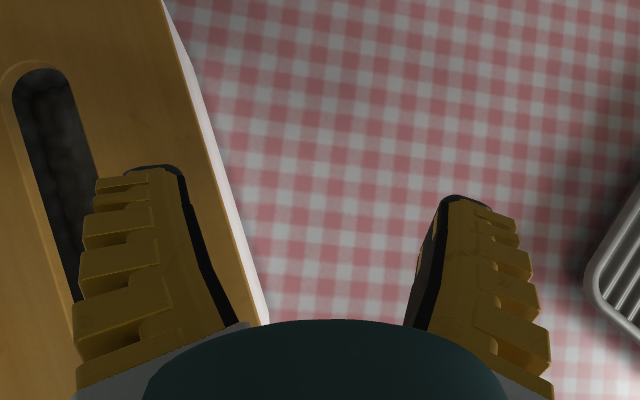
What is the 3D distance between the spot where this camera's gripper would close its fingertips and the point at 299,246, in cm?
14.1

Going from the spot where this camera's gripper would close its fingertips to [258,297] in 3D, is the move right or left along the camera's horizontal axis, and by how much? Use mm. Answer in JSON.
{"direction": "left", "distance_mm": 35}

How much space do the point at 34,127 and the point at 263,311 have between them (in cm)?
20.6

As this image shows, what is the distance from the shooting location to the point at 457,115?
0.279m

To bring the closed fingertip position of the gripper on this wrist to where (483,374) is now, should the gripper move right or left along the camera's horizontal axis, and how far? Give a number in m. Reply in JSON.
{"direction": "right", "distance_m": 0.026}

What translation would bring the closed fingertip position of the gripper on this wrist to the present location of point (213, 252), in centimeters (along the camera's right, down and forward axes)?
(-4.8, 1.6, 3.4)

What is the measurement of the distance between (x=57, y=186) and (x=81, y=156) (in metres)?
0.026

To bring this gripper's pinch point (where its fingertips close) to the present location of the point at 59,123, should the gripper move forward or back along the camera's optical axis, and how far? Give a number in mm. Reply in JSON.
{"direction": "forward", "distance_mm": 115}

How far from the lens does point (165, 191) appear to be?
0.307 feet

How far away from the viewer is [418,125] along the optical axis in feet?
0.898

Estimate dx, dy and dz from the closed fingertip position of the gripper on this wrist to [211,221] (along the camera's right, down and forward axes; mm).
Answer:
(-49, 1, 35)

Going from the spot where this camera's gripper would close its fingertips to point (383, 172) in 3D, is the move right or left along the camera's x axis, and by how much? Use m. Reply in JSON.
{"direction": "right", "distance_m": 0.055}

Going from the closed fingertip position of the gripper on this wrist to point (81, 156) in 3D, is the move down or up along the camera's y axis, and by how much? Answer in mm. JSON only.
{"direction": "up", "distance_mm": 40}

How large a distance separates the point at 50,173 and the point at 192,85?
131mm

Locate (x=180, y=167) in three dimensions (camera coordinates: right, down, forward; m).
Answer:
(-0.065, -0.015, 0.152)

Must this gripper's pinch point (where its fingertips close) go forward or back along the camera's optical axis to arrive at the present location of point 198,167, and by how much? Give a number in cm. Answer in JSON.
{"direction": "forward", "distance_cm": 3.5}

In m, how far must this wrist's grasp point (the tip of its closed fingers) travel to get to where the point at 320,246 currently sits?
0.143

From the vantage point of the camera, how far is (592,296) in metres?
0.257

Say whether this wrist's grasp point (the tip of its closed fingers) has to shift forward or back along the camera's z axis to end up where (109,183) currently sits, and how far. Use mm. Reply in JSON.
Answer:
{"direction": "back", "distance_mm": 25}

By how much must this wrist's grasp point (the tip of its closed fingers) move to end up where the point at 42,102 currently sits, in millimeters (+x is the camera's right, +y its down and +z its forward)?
(-196, -79, 114)
